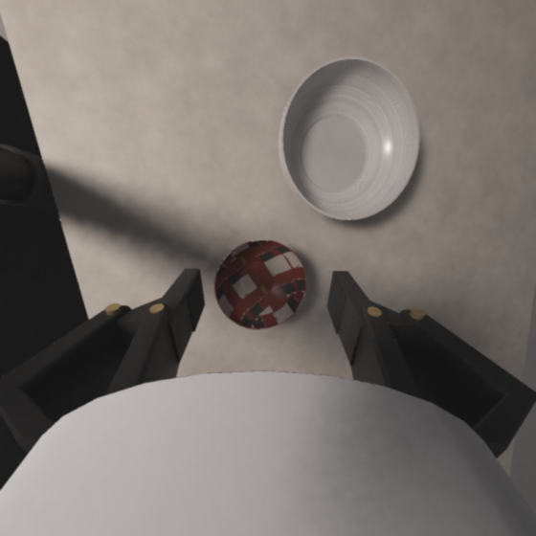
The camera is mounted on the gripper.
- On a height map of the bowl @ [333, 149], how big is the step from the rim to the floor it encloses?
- roughly 7 cm
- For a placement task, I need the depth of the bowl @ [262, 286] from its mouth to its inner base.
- roughly 6 cm
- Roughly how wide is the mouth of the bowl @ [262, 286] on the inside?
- roughly 17 cm
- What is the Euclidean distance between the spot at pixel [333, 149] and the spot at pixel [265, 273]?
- roughly 28 cm
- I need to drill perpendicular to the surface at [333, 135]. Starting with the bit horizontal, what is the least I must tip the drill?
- roughly 90°
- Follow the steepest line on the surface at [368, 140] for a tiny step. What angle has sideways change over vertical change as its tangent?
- roughly 65°
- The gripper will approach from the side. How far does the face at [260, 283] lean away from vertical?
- roughly 90°
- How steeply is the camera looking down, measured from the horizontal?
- roughly 75°
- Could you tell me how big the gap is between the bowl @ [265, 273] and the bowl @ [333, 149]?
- roughly 8 cm
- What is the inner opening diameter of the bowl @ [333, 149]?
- roughly 24 cm
